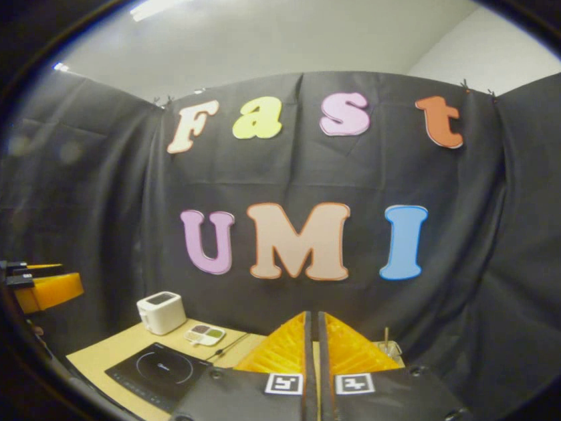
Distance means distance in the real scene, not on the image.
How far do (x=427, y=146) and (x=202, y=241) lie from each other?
99.6 cm

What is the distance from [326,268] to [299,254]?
0.11 meters

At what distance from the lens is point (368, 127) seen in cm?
69.6

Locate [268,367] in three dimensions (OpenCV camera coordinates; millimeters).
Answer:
(-9, 78, 72)

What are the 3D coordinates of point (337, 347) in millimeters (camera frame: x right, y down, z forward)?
(26, 79, 86)

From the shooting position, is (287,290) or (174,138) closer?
(287,290)

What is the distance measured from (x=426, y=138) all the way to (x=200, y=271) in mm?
1115

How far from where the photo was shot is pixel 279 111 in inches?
31.08

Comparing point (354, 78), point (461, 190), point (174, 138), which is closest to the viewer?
point (461, 190)

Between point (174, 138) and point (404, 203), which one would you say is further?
point (174, 138)

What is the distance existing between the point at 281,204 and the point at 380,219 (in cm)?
36.2

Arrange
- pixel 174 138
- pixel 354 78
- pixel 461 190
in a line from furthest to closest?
1. pixel 174 138
2. pixel 354 78
3. pixel 461 190

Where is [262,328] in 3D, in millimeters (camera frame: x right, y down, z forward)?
(-99, 575, 797)

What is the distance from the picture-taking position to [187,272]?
0.89 meters

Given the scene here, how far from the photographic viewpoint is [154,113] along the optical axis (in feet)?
3.25

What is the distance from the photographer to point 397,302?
660mm

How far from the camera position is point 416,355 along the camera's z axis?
24.15 inches

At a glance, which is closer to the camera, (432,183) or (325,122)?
(432,183)

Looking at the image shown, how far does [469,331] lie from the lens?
488mm

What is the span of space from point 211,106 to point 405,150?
0.88 metres

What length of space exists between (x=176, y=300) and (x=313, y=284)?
624 mm

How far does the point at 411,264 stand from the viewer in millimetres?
649

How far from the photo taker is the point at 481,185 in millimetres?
543
